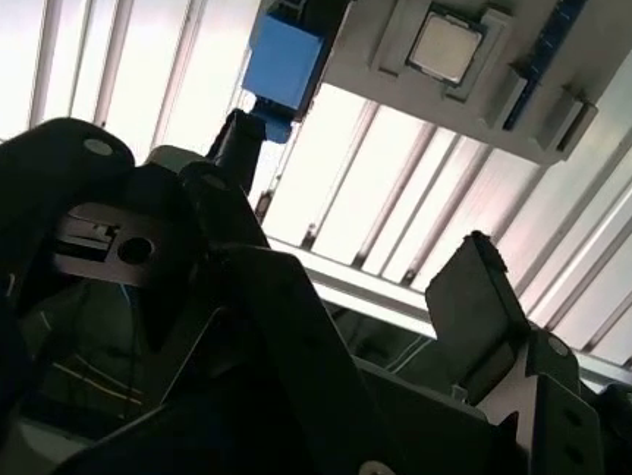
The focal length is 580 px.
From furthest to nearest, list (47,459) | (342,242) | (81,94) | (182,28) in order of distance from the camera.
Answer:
(342,242)
(81,94)
(182,28)
(47,459)

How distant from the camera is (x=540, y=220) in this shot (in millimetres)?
402

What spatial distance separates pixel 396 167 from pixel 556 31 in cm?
12.6

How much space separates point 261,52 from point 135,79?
0.662 feet

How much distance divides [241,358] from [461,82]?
0.29 metres

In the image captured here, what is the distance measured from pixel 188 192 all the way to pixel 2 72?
0.33 m

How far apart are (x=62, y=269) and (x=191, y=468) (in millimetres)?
45

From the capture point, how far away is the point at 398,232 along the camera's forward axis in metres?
0.41

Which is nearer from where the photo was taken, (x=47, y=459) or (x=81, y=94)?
(x=47, y=459)

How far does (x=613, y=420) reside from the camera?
0.362 ft

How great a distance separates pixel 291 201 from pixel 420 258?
10.4cm

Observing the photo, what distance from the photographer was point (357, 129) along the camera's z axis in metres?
0.38

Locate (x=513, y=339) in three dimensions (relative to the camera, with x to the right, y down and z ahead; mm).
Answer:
(42, 21, 122)

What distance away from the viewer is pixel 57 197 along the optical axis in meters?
0.09

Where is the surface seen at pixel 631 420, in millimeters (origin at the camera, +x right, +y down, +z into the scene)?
(60, 35, 109)

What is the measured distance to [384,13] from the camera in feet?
1.07

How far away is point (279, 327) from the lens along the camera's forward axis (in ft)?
0.26

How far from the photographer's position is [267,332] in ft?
0.25

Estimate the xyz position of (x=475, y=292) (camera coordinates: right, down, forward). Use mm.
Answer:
(38, 13, 137)

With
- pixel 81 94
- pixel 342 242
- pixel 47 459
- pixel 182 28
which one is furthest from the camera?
pixel 342 242

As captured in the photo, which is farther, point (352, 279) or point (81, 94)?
point (352, 279)

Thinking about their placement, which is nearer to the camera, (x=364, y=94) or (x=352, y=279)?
(x=364, y=94)

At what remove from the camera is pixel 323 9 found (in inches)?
7.45
